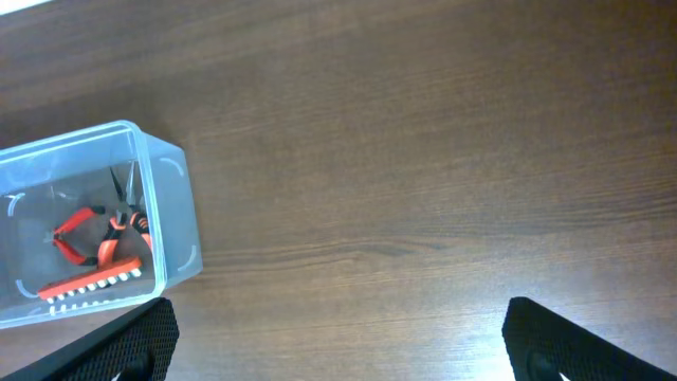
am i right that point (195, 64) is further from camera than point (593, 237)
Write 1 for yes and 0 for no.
1

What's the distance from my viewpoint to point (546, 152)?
Around 37.6 centimeters

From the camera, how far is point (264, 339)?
Around 41.3 centimeters

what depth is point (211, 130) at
Around 44.1 centimeters

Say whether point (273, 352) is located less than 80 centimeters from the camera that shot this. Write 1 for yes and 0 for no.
1

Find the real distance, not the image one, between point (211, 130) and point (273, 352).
Around 28.7 centimeters

